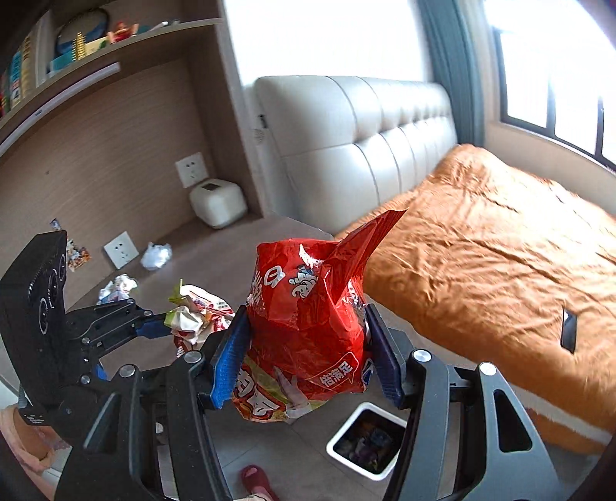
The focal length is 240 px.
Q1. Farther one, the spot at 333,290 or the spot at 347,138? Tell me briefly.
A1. The farther one is the spot at 347,138.

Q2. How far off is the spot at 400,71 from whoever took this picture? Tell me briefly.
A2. Maybe 109.2 centimetres.

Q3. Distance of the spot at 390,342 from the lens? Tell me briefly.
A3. Somewhere near 8.3 centimetres.

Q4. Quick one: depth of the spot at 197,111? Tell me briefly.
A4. Estimated at 53.8 centimetres.

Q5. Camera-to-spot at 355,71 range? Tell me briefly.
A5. The camera is 84.4 centimetres from the spot at 355,71.

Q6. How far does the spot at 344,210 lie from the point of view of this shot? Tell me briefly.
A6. 80.0 centimetres from the camera.

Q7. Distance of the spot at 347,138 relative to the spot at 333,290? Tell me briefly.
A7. I get 78.5 centimetres.

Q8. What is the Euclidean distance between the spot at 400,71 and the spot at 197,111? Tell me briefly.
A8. roughly 130.5 centimetres

